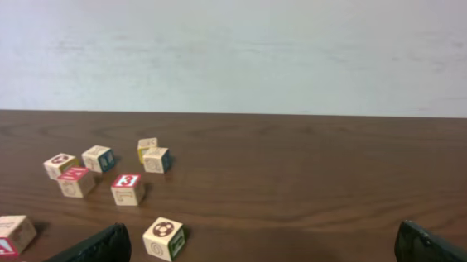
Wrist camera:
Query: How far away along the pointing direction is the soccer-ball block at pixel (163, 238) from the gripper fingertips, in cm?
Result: Close to 13.5 centimeters.
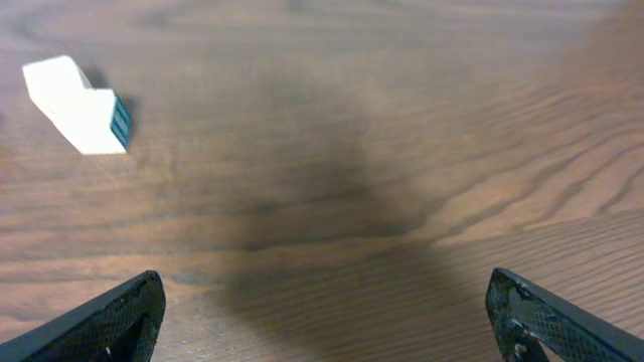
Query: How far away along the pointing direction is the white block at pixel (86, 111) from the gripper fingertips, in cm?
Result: Close to 13.8 centimeters.
